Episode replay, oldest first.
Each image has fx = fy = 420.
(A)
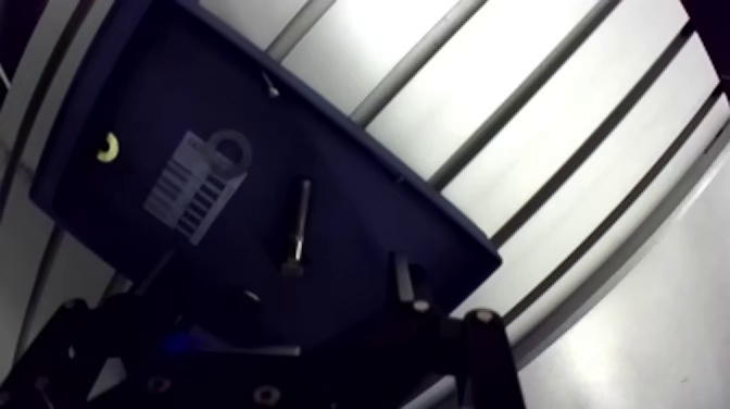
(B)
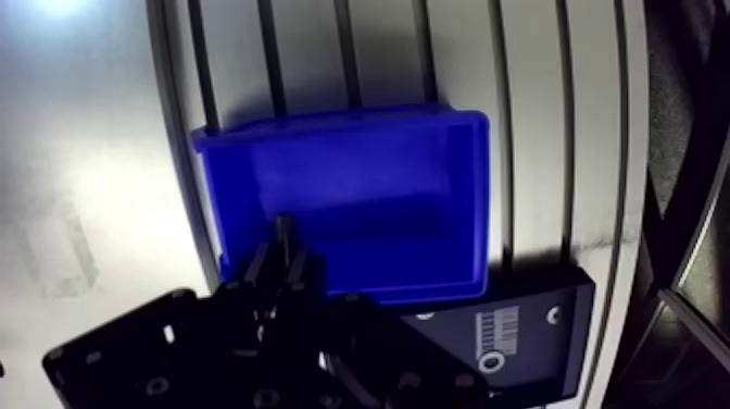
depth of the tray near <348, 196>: 11.3 inches.
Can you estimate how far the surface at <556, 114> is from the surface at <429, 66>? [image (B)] 3.8 inches.
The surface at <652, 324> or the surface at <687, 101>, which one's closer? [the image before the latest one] The surface at <687, 101>.
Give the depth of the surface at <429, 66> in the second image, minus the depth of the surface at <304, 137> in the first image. 3.0 inches.
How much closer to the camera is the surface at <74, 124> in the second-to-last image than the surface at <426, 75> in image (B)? 4.4 inches.
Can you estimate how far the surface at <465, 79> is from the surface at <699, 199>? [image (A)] 7.1 inches.
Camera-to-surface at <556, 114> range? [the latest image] 10.3 inches.
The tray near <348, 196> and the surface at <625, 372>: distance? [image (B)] 75.8 inches.
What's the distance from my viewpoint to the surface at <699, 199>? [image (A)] 8.0 inches.
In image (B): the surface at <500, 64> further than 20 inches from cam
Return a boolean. False
